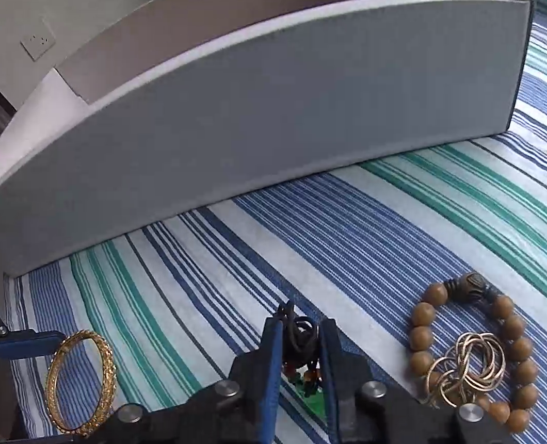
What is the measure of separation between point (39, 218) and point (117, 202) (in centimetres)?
7.5

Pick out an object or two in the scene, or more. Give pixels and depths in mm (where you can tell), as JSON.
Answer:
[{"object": "long white box", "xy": [252, 103], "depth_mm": 146}, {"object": "wooden bead bracelet", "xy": [474, 358]}, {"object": "striped cloth", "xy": [484, 216], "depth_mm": 143}, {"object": "black cord pendant", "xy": [301, 353]}]

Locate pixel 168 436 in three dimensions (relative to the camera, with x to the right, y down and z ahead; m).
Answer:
(-0.028, 0.053, 0.063)

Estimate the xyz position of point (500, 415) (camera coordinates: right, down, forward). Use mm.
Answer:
(91, 78, 86)

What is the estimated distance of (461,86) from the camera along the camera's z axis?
0.137 m

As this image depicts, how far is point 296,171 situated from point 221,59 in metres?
0.085

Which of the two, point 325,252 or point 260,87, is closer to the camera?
point 260,87

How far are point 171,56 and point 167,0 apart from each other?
89 mm

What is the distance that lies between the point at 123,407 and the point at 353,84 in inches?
6.20

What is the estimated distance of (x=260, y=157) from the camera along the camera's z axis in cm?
17.7

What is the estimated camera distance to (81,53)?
0.352 meters

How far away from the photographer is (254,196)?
19.9cm

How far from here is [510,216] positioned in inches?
5.40

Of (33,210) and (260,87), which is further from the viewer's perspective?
(33,210)

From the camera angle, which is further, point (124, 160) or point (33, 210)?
point (33, 210)

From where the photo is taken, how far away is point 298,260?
16.6cm

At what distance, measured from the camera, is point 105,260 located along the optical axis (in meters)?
0.218

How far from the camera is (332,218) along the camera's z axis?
0.568 ft
